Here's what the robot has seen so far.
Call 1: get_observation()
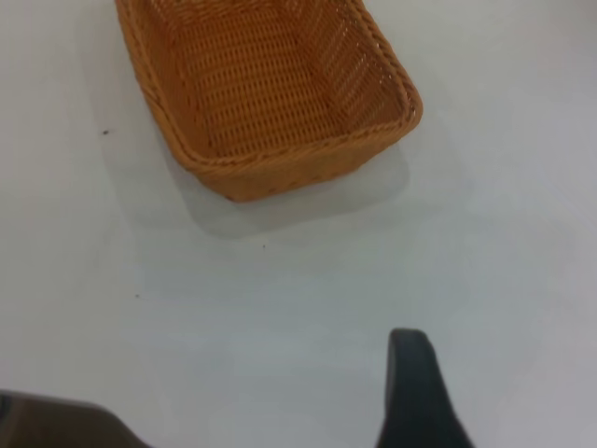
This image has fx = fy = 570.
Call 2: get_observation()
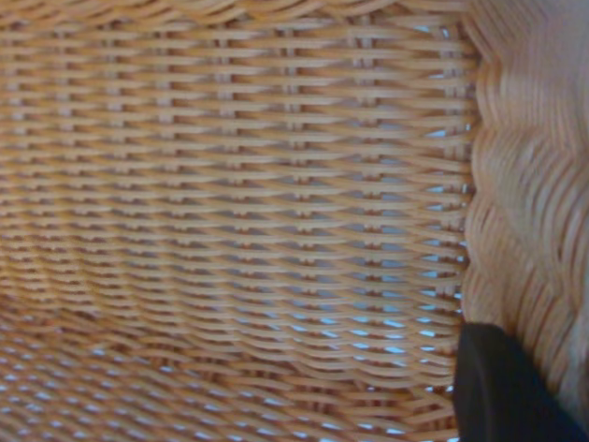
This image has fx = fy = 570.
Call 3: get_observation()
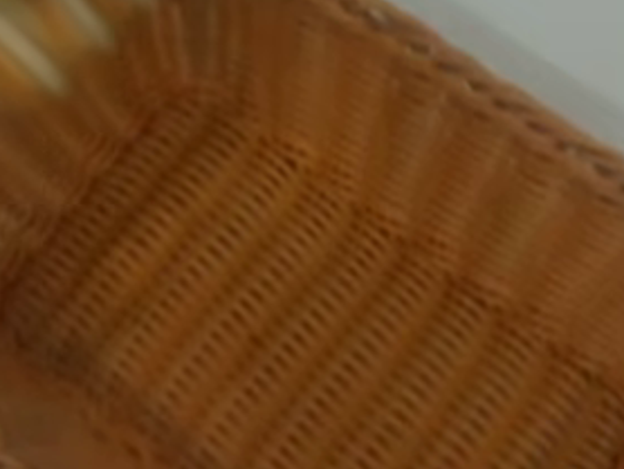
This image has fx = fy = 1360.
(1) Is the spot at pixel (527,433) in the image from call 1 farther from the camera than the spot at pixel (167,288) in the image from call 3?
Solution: No.
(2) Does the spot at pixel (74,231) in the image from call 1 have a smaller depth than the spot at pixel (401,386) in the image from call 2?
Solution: No.
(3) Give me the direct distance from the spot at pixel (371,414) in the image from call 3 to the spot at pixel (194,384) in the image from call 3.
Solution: 2.6 inches.
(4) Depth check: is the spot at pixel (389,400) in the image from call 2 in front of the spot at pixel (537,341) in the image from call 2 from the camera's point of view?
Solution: No.
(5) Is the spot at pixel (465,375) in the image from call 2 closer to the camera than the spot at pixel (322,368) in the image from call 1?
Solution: Yes.
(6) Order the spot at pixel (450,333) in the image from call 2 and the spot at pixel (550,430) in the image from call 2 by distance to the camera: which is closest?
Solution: The spot at pixel (550,430) in the image from call 2.
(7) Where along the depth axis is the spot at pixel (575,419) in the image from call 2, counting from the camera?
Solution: 4.3 inches.
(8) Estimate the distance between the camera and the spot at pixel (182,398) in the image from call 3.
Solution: 19.4 inches.
